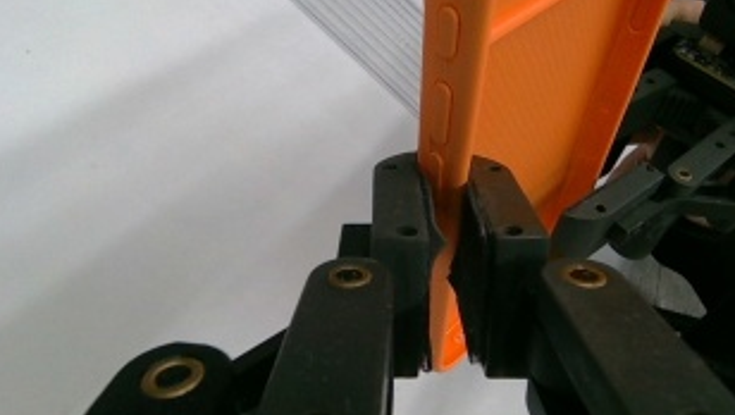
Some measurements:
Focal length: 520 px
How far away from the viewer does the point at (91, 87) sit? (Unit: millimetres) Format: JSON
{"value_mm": 222}
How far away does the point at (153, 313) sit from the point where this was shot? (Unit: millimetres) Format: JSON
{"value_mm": 191}
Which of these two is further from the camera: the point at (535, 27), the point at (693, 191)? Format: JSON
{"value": "point at (693, 191)"}
